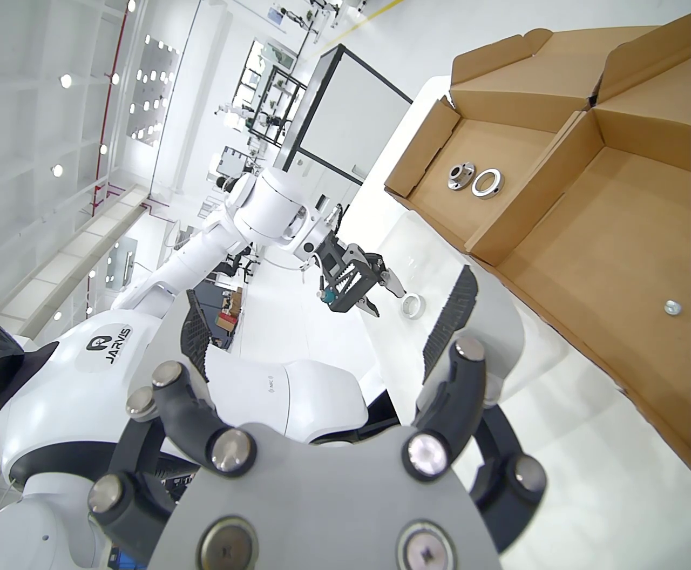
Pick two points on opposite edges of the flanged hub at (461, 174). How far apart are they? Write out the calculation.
Real span ≈ 4.9 cm
Edge pixels: (459, 189), (463, 163)
Span in pixels = √((463 − 459)² + (189 − 163)²) = 26 px
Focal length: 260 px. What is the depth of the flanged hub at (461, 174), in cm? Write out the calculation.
Depth = focal length × real span / span in pixels = 260 × 4.9 / 26 = 49.0 cm
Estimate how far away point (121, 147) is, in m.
5.382
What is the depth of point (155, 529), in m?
0.051
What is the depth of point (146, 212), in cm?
570.5
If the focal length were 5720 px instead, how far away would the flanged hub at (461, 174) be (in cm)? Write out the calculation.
Depth = focal length × real span / span in pixels = 5720 × 4.9 / 26 = 1078.0 cm
